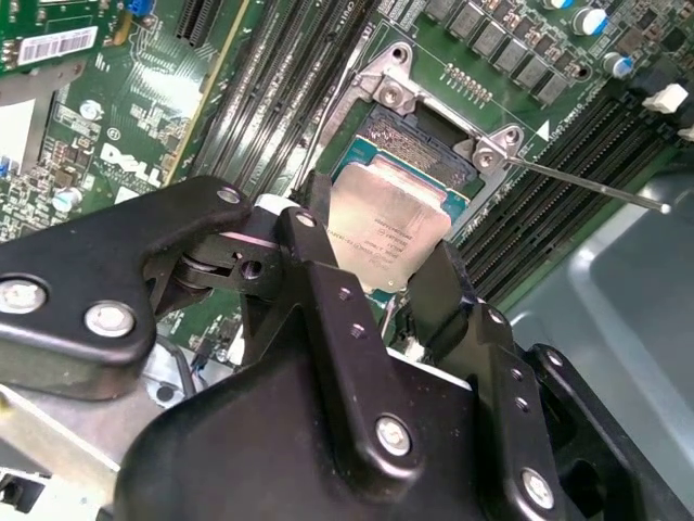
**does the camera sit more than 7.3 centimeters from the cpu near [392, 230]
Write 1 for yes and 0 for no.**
1

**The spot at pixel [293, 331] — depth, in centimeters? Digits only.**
8.4

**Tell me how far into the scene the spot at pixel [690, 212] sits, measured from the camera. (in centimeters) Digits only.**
16.6

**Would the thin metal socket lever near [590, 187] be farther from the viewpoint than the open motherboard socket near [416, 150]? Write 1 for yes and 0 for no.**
0

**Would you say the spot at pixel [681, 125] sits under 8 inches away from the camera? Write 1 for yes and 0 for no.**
1

